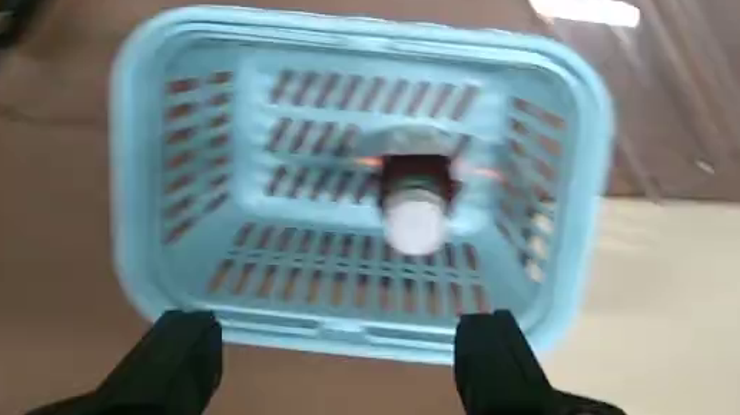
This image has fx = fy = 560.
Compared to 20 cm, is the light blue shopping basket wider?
Yes
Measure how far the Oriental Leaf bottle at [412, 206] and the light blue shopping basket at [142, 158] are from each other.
Straight-line distance, the Oriental Leaf bottle to the light blue shopping basket: 18.7 cm.
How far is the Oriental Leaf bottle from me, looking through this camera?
The camera sees the Oriental Leaf bottle at a depth of 34.5 cm.
